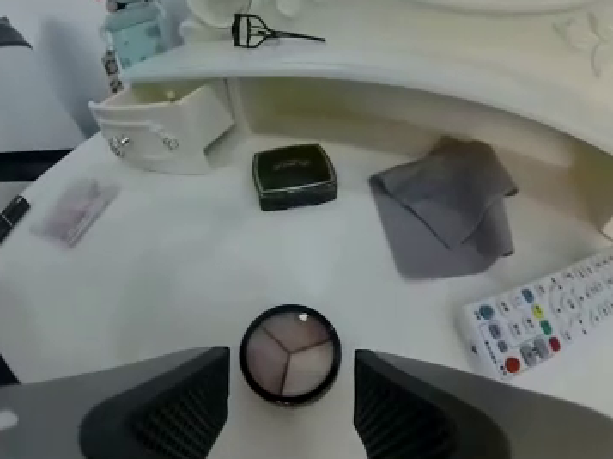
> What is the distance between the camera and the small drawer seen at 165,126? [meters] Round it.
0.21
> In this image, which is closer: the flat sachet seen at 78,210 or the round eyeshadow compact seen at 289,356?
round eyeshadow compact
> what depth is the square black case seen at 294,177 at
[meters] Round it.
0.21
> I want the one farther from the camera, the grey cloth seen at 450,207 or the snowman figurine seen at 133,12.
snowman figurine
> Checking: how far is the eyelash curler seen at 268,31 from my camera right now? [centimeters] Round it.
24
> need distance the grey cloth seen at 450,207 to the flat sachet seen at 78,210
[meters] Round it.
0.35
